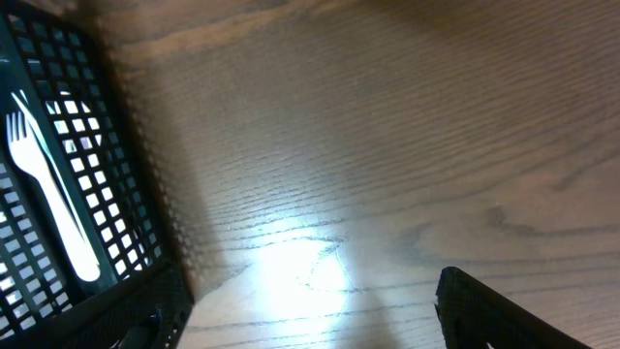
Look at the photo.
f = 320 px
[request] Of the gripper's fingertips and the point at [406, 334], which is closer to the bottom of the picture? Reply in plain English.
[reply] The point at [406, 334] is closer to the bottom edge than the gripper's fingertips.
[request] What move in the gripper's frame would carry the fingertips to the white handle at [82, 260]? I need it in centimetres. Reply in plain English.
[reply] In the end effector's own frame, reaching the white handle at [82, 260] takes a move of 20.5 centimeters left, 11.8 centimeters down and 15.1 centimeters forward.
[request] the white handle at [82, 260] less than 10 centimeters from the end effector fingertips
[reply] No.
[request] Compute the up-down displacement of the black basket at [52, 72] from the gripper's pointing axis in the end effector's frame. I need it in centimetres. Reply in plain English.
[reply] On the wrist cam picture, the black basket at [52, 72] is away from where the fingers aim, vertically, by 4.8 centimeters up.
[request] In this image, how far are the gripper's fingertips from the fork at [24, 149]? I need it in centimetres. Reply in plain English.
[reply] The distance separating the fork at [24, 149] from the fingertips is 29.2 centimeters.
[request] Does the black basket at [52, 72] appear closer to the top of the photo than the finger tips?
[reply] Yes.
